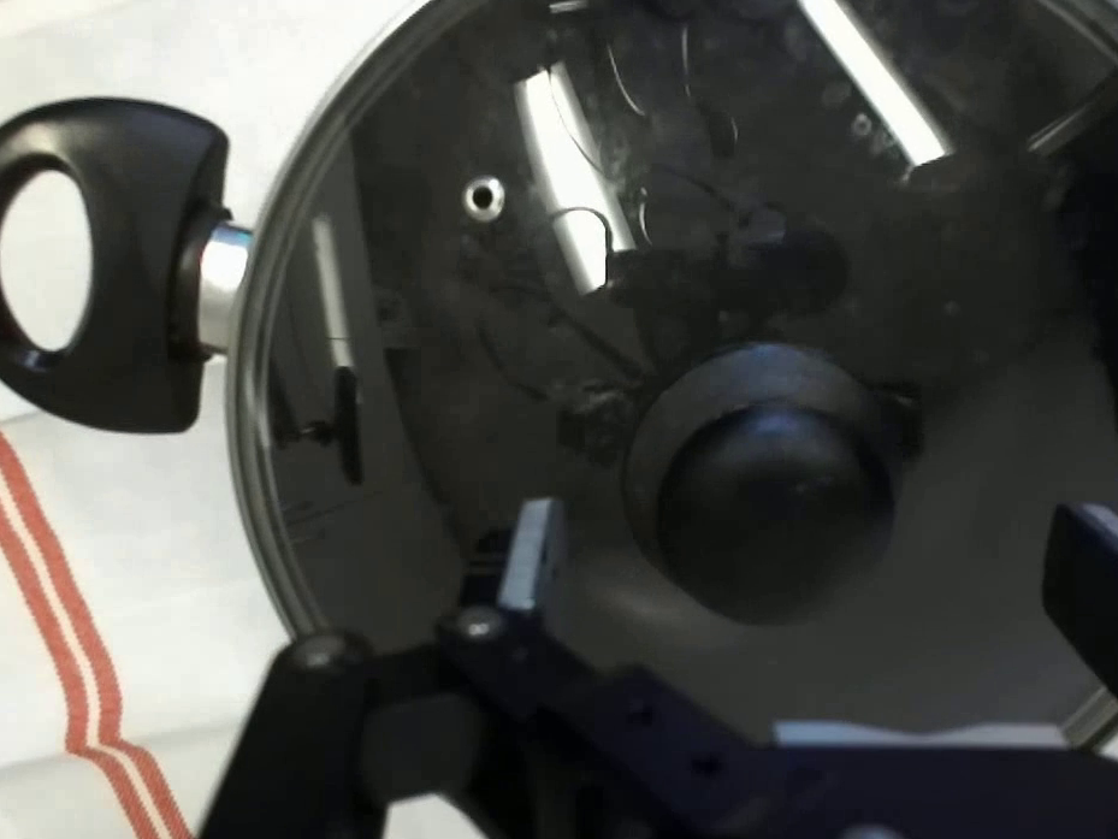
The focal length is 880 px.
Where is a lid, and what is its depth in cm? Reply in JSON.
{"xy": [755, 288], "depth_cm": 18.8}
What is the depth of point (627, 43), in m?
0.179
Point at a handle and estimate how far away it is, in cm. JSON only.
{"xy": [151, 284], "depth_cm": 21.1}
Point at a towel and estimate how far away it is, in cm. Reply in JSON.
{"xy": [175, 543], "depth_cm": 34.4}
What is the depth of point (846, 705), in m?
0.214
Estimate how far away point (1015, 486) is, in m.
0.200
